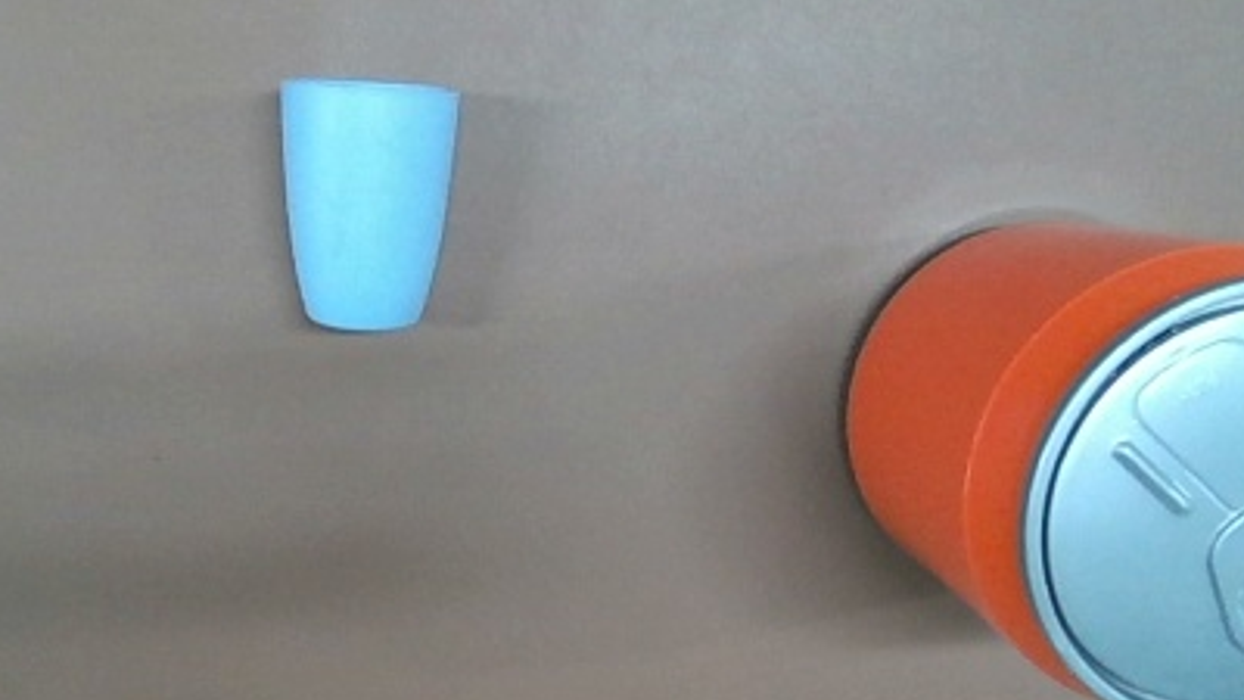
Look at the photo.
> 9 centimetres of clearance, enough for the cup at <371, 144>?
yes
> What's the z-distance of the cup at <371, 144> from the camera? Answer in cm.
roughly 51.2 centimetres
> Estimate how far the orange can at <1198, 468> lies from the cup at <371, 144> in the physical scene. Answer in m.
roughly 0.341 metres
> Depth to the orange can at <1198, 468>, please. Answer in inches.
roughly 15.8 inches
